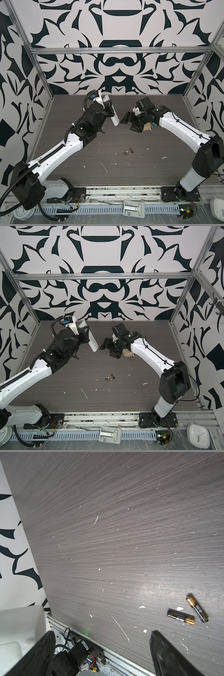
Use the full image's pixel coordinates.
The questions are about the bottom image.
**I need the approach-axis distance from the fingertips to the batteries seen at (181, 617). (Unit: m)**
0.101 metres

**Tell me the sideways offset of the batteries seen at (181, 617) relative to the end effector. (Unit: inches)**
right 5.7 inches

